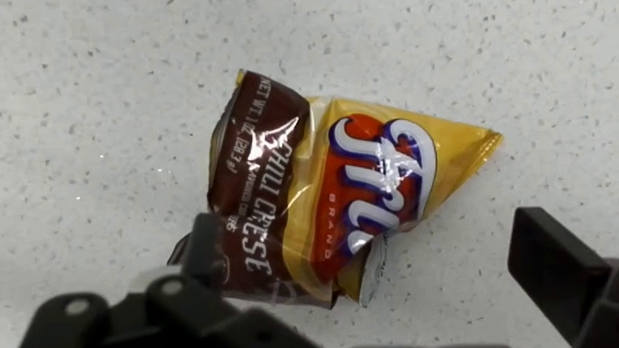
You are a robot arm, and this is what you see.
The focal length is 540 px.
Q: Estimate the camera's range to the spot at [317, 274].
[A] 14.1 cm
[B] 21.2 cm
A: B
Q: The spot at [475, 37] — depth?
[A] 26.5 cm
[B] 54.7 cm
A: A
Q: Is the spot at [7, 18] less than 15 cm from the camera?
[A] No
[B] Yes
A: A
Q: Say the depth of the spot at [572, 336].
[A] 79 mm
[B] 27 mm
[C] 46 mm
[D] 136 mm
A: D
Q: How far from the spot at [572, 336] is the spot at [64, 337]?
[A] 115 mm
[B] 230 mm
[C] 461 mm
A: A
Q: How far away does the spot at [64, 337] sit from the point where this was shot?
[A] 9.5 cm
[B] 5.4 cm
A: A
